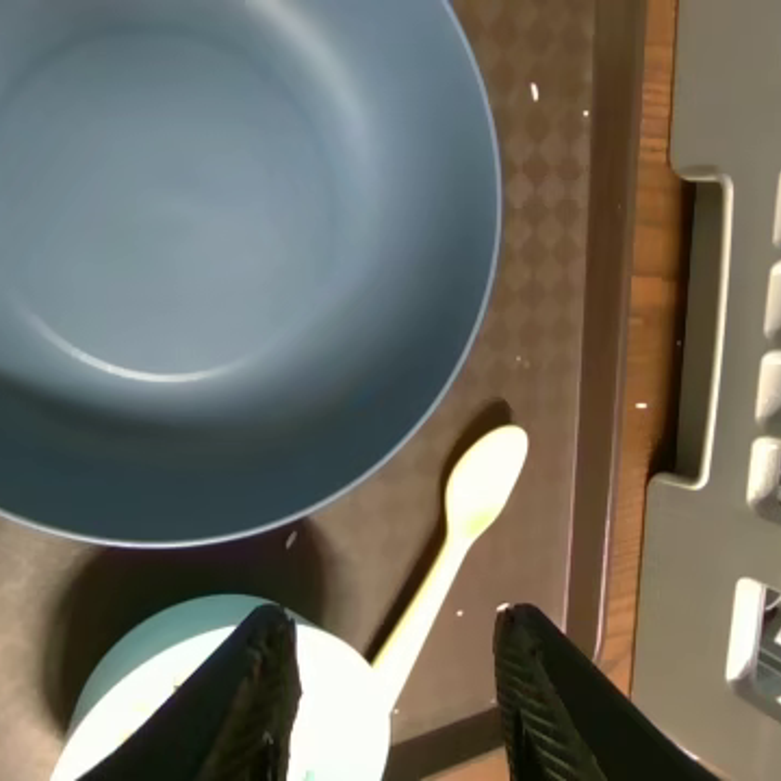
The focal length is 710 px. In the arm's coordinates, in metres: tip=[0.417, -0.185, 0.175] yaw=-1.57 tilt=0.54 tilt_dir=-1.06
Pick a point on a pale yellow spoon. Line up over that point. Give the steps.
Pale yellow spoon: pixel (482, 478)
Where the gripper would land: (155, 399)
Offset right in the image ~ 0.133 m
Offset up in the image ~ -0.046 m
Image right, in the arm's axes = (cos(yaw), sin(yaw)) = (cos(-1.57), sin(-1.57)) = (0.001, -1.000)
Image up, in the arm's axes = (-sin(yaw), cos(yaw)) = (1.000, 0.001)
Move = offset right * image right + offset up * image up = 0.133 * (0.001, -1.000) + (-0.046) * (1.000, 0.001) = (-0.046, -0.133) m
Target = tip + move = (0.417, -0.185) + (-0.046, -0.133) = (0.371, -0.318) m
Distance to move = sqrt((-0.046)**2 + (-0.133)**2) = 0.141 m
Lined up already (within 0.02 m)? 0.141 >= 0.02, so no
